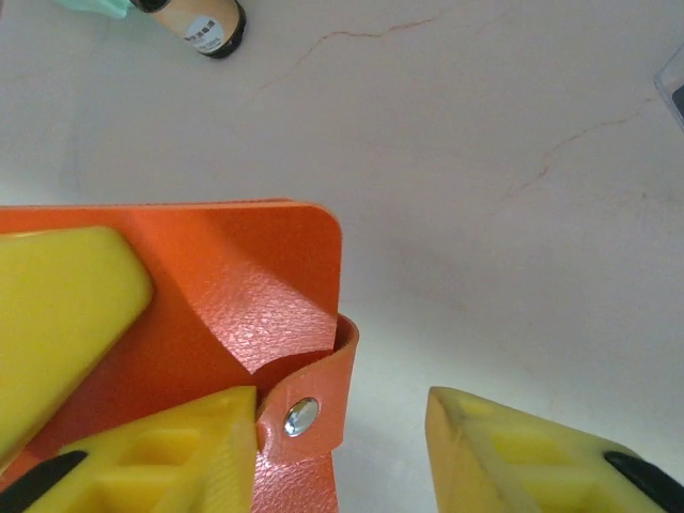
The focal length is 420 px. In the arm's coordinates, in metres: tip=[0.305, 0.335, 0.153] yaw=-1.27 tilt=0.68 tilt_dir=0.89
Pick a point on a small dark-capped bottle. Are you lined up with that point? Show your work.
Small dark-capped bottle: pixel (208, 27)
Where the gripper would land, going straight down: (346, 406)
Gap right in the image ≈ -0.145 m
Gap up in the image ≈ 0.196 m
Image right, in the arm's axes = (cos(yaw), sin(yaw)) = (cos(-1.27), sin(-1.27)) = (0.296, -0.955)
Image up, in the arm's axes = (-sin(yaw), cos(yaw)) = (0.955, 0.296)
Move = gap right · image right + gap up · image up = -0.145 · (0.296, -0.955) + 0.196 · (0.955, 0.296) = (0.144, 0.196) m
New position = tip + move = (0.305, 0.335) + (0.144, 0.196) = (0.449, 0.531) m
Distance to move = √(0.144² + 0.196²) = 0.243 m
Lined up (within 0.02 m)? 0.243 ≥ 0.02, so no
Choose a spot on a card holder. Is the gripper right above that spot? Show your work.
Card holder: pixel (246, 289)
Where the gripper would land, going straight down: (346, 406)
Gap right in the image ≈ -0.008 m
Gap up in the image ≈ 0.027 m
Image right, in the arm's axes = (cos(yaw), sin(yaw)) = (cos(-1.27), sin(-1.27)) = (0.296, -0.955)
Image up, in the arm's axes = (-sin(yaw), cos(yaw)) = (0.955, 0.296)
Move = gap right · image right + gap up · image up = -0.008 · (0.296, -0.955) + 0.027 · (0.955, 0.296) = (0.023, 0.016) m
New position = tip + move = (0.305, 0.335) + (0.023, 0.016) = (0.328, 0.351) m
Distance to move = √(0.023² + 0.016²) = 0.028 m
Lined up (within 0.02 m)? 0.028 ≥ 0.02, so no
